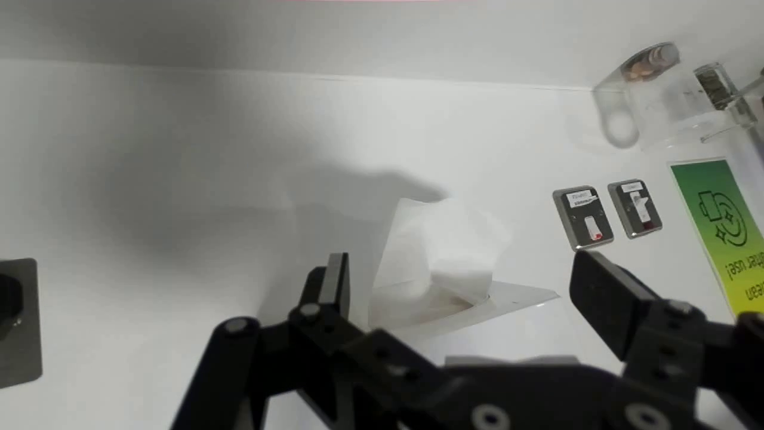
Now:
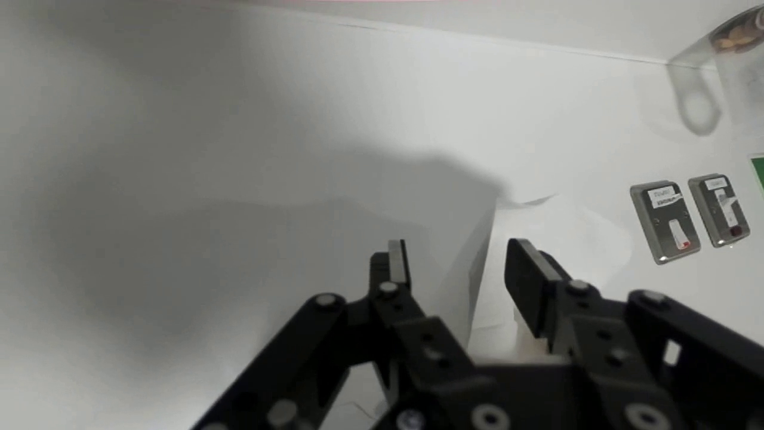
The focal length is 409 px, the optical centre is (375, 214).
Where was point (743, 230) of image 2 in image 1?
[655, 224]
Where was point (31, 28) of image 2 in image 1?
[109, 95]
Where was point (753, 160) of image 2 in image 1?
[672, 167]
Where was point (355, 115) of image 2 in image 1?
[327, 143]
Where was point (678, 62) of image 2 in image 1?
[603, 88]
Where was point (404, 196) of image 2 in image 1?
[364, 201]
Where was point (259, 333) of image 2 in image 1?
[259, 293]
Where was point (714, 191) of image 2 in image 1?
[629, 193]
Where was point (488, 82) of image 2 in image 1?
[432, 113]
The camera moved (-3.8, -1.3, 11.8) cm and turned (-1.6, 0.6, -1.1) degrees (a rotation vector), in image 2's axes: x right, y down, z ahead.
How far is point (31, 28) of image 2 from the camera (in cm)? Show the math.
In image 1: (109, 95)
Lens distortion: small
Without the rotation = (109, 95) rotated by (1.6, -0.6, 1.1) degrees = (103, 76)
Parallax in x = 103 - 31 = 72 px
Pixels from centre = 103 - 375 = -272 px
Depth = (focal length × move right - pixels from centre × move ahead) / parallax = (409 × (-3.8) - (-272) × 11.8) / 72 = (-1554.2 - (-3209.6)) / 72 = 1655.4 / 72 = 23.0 cm
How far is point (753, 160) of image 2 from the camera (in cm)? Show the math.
In image 1: (672, 167)
Lens distortion: small
Without the rotation = (672, 167) rotated by (1.6, -0.6, 1.1) degrees = (667, 161)
Parallax in x = 667 - 753 = -86 px
Pixels from centre = 667 - 375 = 292 px
Depth = (focal length × move right - pixels from centre × move ahead) / parallax = (409 × (-3.8) - 292 × 11.8) / (-86) = (-1554.2 - 3445.6) / (-86) = -4999.8 / (-86) = 58.1 cm
